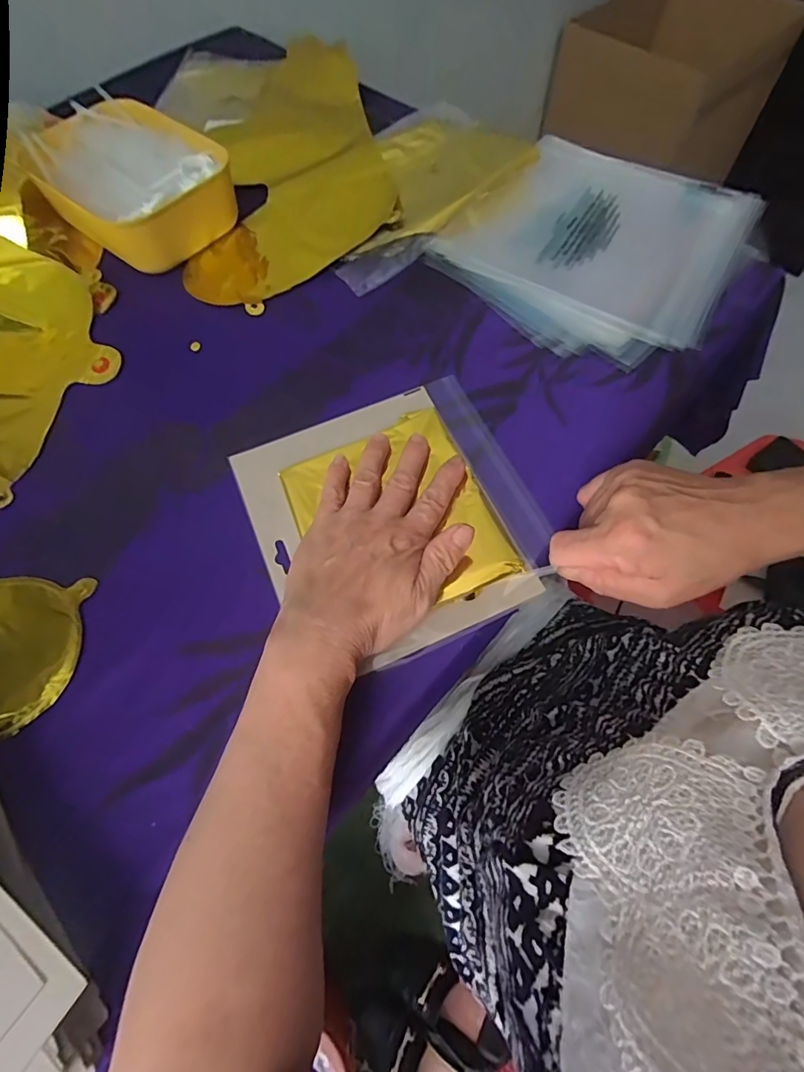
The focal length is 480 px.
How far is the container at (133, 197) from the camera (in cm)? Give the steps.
Opposite edges: (51, 125), (221, 237)
Real span: about 19.6 cm
Span in pixels = sqrt((221 - 51)^2 + (237 - 125)^2) = 204 px
Depth = focal length * real span / span in pixels = 480 * 19.6 / 204 = 46.1 cm
